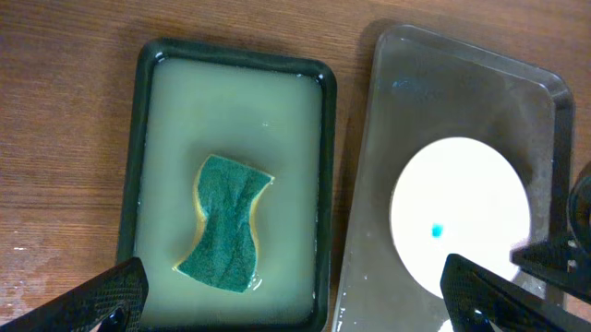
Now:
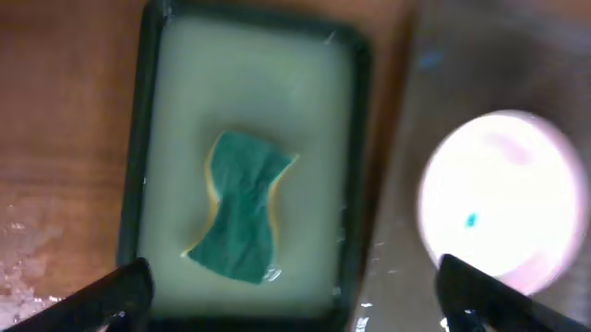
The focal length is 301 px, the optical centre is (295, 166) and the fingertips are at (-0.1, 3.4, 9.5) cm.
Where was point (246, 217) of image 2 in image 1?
[229, 232]
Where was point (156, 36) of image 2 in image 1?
[149, 73]
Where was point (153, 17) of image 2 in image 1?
[148, 58]
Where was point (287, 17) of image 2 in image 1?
[263, 55]
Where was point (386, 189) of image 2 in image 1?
[356, 203]
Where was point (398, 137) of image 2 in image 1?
[365, 157]
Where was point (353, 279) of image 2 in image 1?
[327, 284]
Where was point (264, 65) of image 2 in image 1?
[243, 97]
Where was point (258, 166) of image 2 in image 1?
[239, 186]
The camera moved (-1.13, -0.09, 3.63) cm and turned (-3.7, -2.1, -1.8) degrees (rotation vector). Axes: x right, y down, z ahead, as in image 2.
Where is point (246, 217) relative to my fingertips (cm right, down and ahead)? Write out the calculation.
Match in image 1: (229, 232)
Lens distortion: small
Corrected for the turn = (229, 232) rotated by (3.7, 2.1, 1.8) degrees = (239, 210)
Disparity in x = 239 - 246 = -7 px, too small to triangulate
Estimated depth ≈ 24.7 cm
Right of the camera = (x - centre x) * depth / focal length = (246 - 295) * 24.7 / 301 = -4.0 cm
Down from the camera = (y - centre y) * depth / focal length = (217 - 166) * 24.7 / 301 = 4.2 cm
From the fingertips = (right, down, depth) - fingertips = (-4.0, 4.2, 24.7) - (-0.1, 3.4, 9.5) = (-3.9, 0.8, 15.2) cm
If I closed now, would that point be between the fingertips? no
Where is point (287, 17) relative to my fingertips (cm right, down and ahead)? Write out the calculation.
Match in image 1: (263, 55)
Lens distortion: small, but the point shifts too little to triangulate reliably
Estimated depth ≈ 26.4 cm
Right of the camera = (x - centre x) * depth / focal length = (287 - 295) * 26.4 / 301 = -0.7 cm
Down from the camera = (y - centre y) * depth / focal length = (17 - 166) * 26.4 / 301 = -13.1 cm
From the fingertips = (right, down, depth) - fingertips = (-0.7, -13.1, 26.4) - (-0.1, 3.4, 9.5) = (-0.6, -16.5, 16.9) cm
If I closed now, would that point be between the fingertips? no
